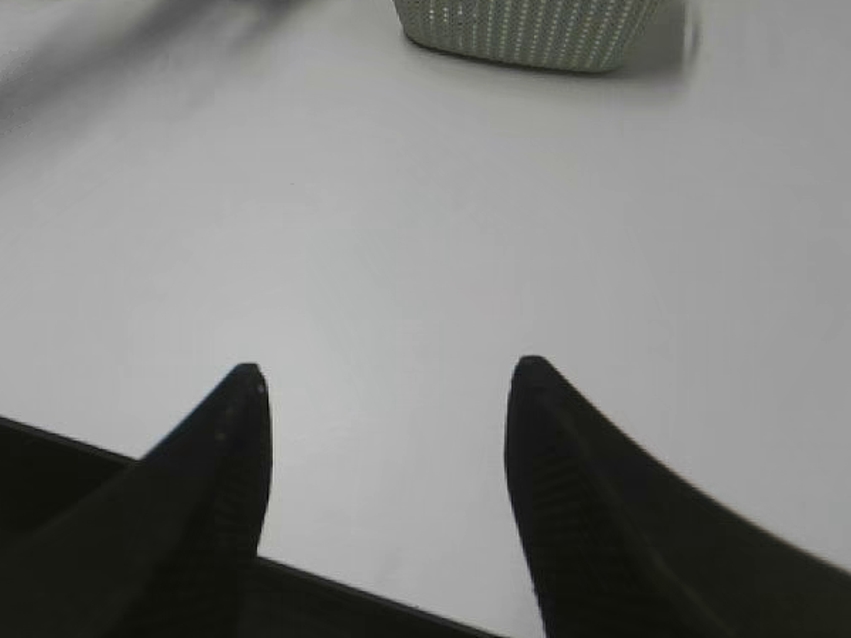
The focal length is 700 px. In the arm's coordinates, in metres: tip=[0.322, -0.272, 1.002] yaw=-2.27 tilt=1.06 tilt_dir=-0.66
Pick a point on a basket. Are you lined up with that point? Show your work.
Basket: pixel (536, 12)
Going straight down, the gripper lands at: (415, 636)
Offset right in the image ≈ 0.092 m
Offset up in the image ≈ 0.363 m
Image right, in the arm's axes = (cos(yaw), sin(yaw)) = (cos(-2.27), sin(-2.27)) = (-0.644, -0.765)
Image up, in the arm's axes = (-sin(yaw), cos(yaw)) = (0.765, -0.644)
Move = offset right * image right + offset up * image up = 0.092 * (-0.644, -0.765) + 0.363 * (0.765, -0.644) = (0.218, -0.304) m
Goal = tip + move = (0.322, -0.272) + (0.218, -0.304) = (0.540, -0.576) m
Distance to move = sqrt(0.218^2 + (-0.304)^2) = 0.374 m
Lined up (within 0.02 m)? 0.374 >= 0.02, so no
